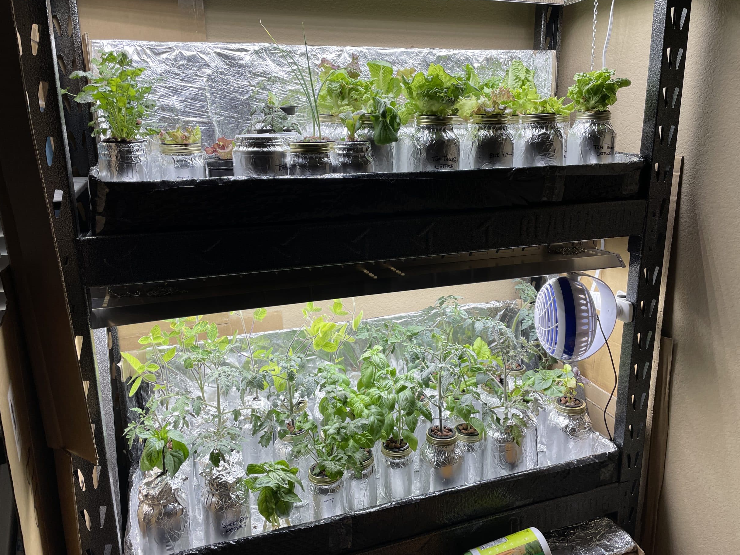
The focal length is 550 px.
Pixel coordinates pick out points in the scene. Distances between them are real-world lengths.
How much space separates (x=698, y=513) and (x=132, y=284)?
134cm

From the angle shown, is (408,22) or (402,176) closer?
(402,176)

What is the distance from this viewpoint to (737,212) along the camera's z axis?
1.12 meters

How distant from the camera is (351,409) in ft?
3.88

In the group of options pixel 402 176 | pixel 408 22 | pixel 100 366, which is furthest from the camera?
pixel 408 22

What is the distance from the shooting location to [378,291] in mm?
1038

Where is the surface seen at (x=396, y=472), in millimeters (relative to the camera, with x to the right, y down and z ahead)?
(57, 426, 1215)

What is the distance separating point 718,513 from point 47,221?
143cm

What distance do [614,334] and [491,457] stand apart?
18.9 inches

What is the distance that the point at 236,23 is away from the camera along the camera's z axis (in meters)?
1.31

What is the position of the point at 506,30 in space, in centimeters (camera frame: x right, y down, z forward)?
(38, -69, 154)

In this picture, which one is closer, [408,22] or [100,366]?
[100,366]

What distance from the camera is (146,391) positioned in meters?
1.34

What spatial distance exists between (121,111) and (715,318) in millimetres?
1248

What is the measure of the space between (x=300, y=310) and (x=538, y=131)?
724 mm

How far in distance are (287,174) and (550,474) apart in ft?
2.84

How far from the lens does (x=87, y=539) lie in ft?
3.15

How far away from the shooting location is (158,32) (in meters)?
1.26

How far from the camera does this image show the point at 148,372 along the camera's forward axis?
1.24 meters

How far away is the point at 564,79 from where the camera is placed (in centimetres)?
160

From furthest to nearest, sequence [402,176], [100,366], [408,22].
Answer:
[408,22] → [100,366] → [402,176]

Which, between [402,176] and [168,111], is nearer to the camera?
[402,176]

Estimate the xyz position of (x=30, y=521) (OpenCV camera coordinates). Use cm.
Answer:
(-34, 25, 57)
